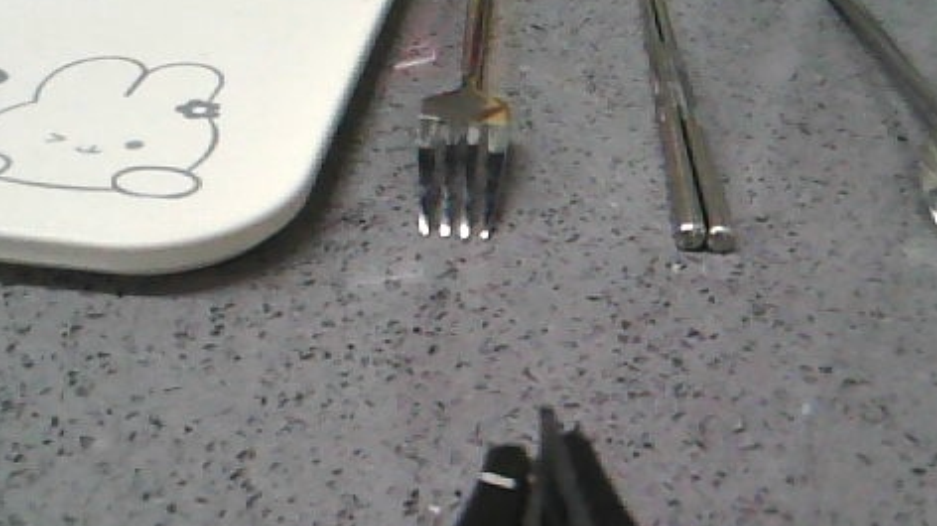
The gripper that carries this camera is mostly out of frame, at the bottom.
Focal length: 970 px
[INFO] the tray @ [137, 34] z-depth: 0.303 m
[INFO] Wrist camera up/down from the gripper axis toward the tray: up
[INFO] the slim silver utensil handle @ [936, 112] vertical alignment error from the gripper axis, hand camera: up: 0.004 m
[INFO] fingertip-to-slim silver utensil handle @ [936, 112] lateral offset: right: 0.121 m
[INFO] forward TCP travel left to the slim silver utensil handle @ [936, 112]: 0.201 m
[INFO] the tray left/right of gripper: left
